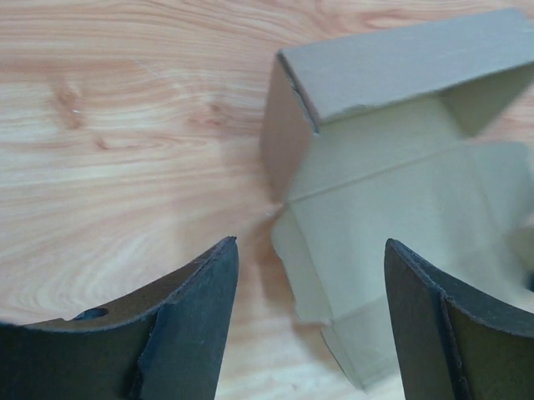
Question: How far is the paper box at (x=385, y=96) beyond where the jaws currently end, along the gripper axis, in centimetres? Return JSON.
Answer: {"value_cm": 7.9}

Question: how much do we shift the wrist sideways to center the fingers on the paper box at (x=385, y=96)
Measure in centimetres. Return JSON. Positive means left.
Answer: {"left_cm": -3.7}

